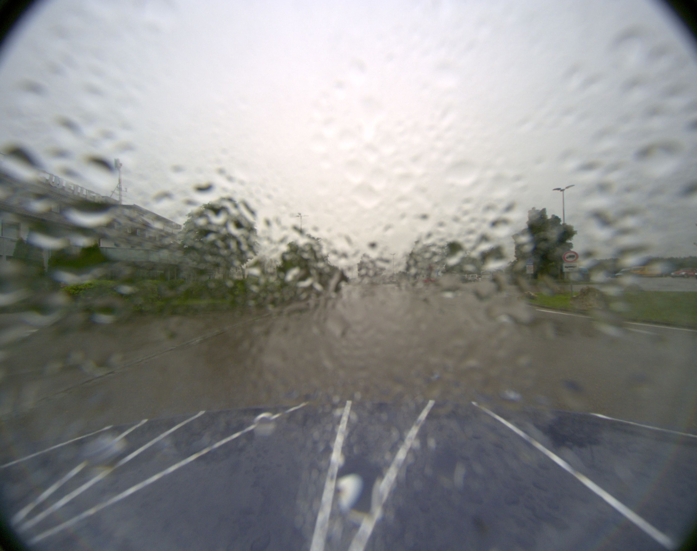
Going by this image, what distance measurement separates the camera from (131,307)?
9388 millimetres

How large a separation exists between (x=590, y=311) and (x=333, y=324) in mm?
9096

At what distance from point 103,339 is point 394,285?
109ft

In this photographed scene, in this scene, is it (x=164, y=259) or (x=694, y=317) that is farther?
(x=164, y=259)

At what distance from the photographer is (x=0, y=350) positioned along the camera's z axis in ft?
19.6

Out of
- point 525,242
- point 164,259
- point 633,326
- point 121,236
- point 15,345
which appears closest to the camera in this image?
point 15,345

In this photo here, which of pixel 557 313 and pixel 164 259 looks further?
pixel 164 259

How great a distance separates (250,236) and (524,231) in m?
27.0

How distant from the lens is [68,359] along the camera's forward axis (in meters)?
5.44

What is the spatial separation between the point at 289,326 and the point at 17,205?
1016 inches

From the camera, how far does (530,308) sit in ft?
35.8

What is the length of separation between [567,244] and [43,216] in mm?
45833

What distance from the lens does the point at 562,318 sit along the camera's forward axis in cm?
863

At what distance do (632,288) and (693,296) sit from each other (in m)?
2.22

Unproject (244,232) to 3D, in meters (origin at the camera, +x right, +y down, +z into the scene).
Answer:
(-7.39, -3.18, 17.18)

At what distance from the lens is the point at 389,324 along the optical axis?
8.27 metres

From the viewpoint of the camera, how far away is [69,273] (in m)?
13.8

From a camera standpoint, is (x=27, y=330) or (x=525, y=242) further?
(x=525, y=242)

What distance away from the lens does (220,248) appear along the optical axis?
1632 centimetres

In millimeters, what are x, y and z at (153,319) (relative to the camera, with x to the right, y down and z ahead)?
(-7943, 1656, 9896)

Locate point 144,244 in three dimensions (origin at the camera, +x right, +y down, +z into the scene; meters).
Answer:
(-26.51, -4.36, 31.54)

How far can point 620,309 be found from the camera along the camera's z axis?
10.1m

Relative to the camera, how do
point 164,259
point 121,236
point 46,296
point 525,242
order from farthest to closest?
point 121,236 > point 525,242 > point 164,259 > point 46,296
